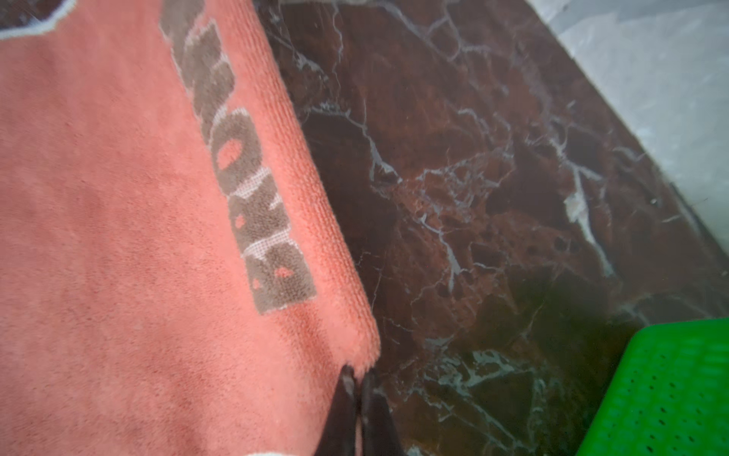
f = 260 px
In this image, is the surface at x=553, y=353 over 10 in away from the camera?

Nope.

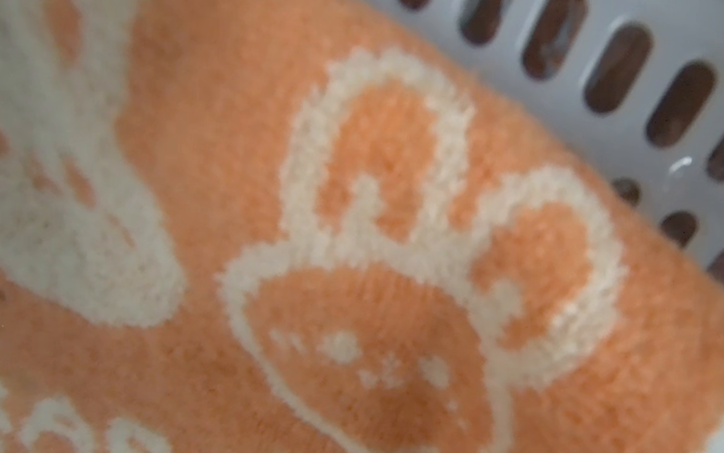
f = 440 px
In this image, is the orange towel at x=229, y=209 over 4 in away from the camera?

Nope.

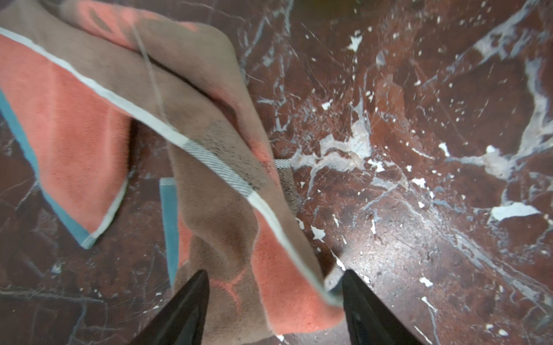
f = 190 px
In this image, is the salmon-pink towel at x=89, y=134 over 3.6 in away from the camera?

Yep.

